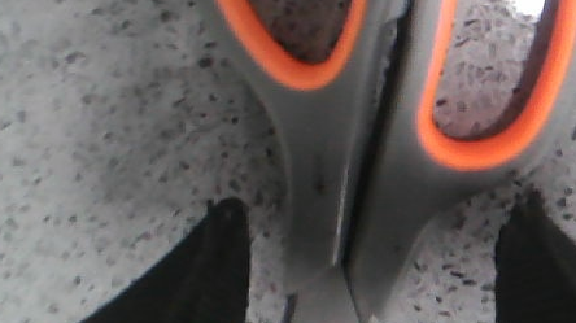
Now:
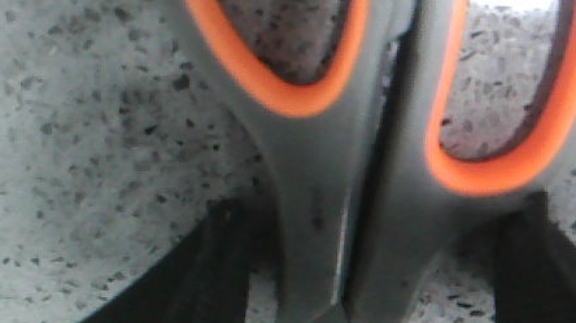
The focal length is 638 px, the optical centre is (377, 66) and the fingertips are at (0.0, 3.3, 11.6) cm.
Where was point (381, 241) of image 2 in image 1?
[376, 208]
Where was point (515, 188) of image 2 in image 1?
[502, 165]
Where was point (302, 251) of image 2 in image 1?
[306, 214]
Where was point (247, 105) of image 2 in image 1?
[260, 79]
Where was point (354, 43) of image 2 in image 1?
[354, 25]
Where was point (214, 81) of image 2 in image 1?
[234, 58]
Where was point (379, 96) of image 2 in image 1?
[378, 75]
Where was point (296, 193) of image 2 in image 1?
[301, 161]
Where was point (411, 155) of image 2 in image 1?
[404, 131]
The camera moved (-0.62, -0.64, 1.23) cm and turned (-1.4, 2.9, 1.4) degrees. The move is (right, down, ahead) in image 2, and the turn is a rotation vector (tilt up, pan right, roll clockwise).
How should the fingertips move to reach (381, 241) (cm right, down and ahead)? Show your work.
Match in image 1: (376, 208)
Lens distortion: small
Corrected for the turn = (376, 208) rotated by (1.4, -2.9, -1.4) degrees = (347, 192)
Disparity in y = 192 - 241 = -49 px
Pixels from centre = 192 - 66 = 126 px
Depth = (focal length * move down - pixels from centre * move ahead) / disparity = (638 * (-0.64) - 126 * 1.23) / (-49) = (-408.32 - 154.98) / (-49) = -563.3 / (-49) = 11.5 cm
Right of the camera = (x - centre x) * depth / focal length = (381 - 377) * 11.5 / 638 = 0.1 cm
Down from the camera = (y - centre y) * depth / focal length = (241 - 66) * 11.5 / 638 = 3.2 cm
From the fingertips = (right, down, depth) - fingertips = (0.1, 3.2, 11.5) - (0.0, 3.3, 11.6) = (0.1, -0.1, -0.1) cm
Between the fingers? yes
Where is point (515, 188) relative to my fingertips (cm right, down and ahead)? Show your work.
Match in image 1: (502, 165)
Lens distortion: small
Corrected for the turn = (502, 165) rotated by (1.4, -2.9, -1.4) degrees = (471, 146)
Disparity in x = 471 - 515 = -44 px
Pixels from centre = 471 - 377 = 94 px
Depth = (focal length * move right - pixels from centre * move ahead) / disparity = (638 * (-0.62) - 94 * 1.23) / (-44) = (-395.56 - 115.62) / (-44) = -511.18 / (-44) = 11.6 cm
Right of the camera = (x - centre x) * depth / focal length = (515 - 377) * 11.6 / 638 = 2.5 cm
Down from the camera = (y - centre y) * depth / focal length = (188 - 66) * 11.6 / 638 = 2.2 cm
From the fingertips = (right, down, depth) - fingertips = (2.5, 2.2, 11.6) - (0.0, 3.3, 11.6) = (2.5, -1.1, 0.0) cm
Between the fingers? maybe
